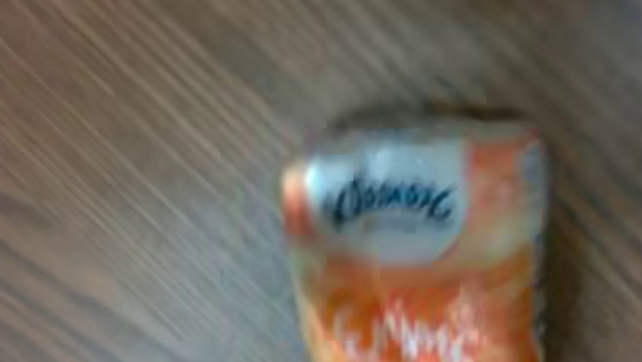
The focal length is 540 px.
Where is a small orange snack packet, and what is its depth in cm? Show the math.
Position in the image: (418, 298)
Edges: (296, 281), (537, 291)
Size in the image = sqrt((537 - 296)**2 + (291 - 281)**2) = 241 px
Physical size ~ 5.3 cm
Distance from the camera = focal length * physical size / size in the image = 540 * 5.3 / 241 = 11.9 cm
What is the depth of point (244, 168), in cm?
14.5
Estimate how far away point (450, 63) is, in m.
0.120
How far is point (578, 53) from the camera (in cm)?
11.2
